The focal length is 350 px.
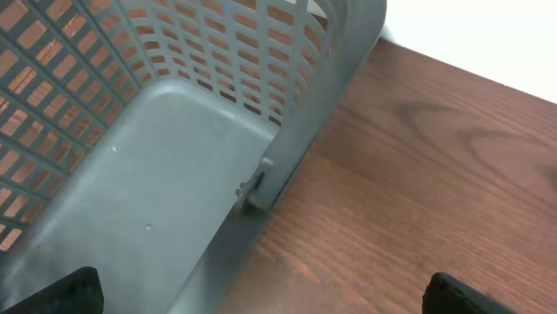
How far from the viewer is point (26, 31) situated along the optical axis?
0.299 m

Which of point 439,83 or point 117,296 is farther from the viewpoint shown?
point 439,83

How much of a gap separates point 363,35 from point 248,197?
4.22 inches

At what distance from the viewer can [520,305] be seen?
39.1 centimetres

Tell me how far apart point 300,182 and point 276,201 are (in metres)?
0.293

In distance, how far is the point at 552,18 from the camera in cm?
39.6

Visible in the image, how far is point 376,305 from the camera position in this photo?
39.4 centimetres

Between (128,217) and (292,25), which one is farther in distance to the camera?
(128,217)

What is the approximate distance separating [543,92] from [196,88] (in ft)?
1.520

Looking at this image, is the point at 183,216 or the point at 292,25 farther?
the point at 183,216

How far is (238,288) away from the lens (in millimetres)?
404

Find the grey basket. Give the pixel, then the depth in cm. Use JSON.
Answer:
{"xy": [135, 134], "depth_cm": 45.3}

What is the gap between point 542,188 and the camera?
43.9cm

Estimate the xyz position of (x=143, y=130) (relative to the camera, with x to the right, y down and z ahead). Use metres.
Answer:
(-0.177, -0.035, 0.454)

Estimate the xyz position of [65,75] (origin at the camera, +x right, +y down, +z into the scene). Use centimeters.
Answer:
(-21.7, -8.3, 35.0)

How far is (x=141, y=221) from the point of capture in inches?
16.51

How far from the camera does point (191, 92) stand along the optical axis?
464mm

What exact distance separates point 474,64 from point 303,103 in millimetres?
426
